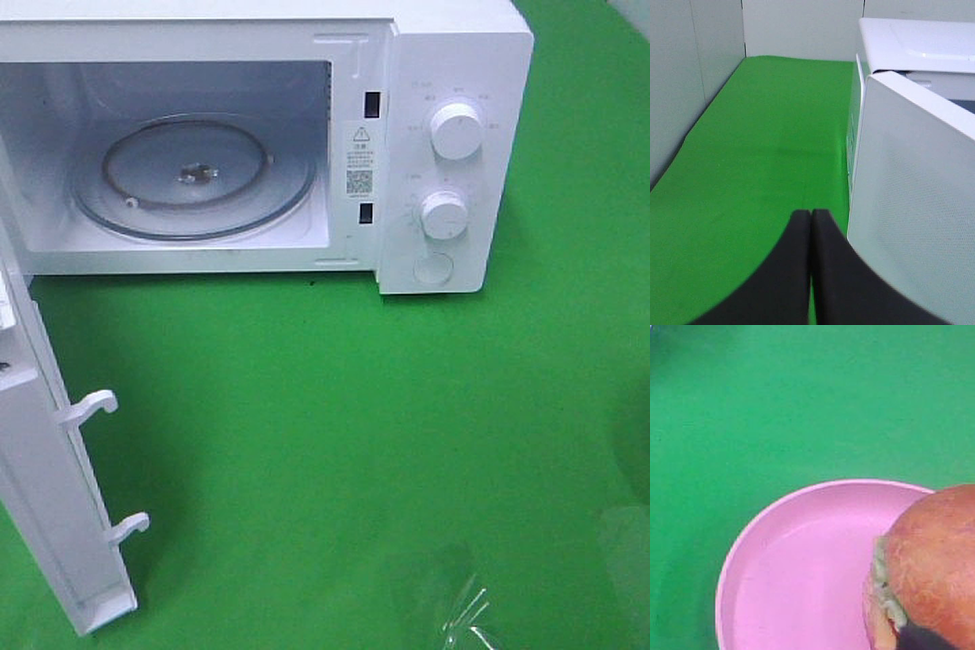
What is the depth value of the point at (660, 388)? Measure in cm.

53.2 cm

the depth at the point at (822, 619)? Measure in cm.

39.8 cm

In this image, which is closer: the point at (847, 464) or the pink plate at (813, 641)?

the pink plate at (813, 641)

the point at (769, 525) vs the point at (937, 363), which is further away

the point at (937, 363)

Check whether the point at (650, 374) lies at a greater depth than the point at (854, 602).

yes

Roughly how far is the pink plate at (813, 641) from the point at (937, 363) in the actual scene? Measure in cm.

30.2 cm

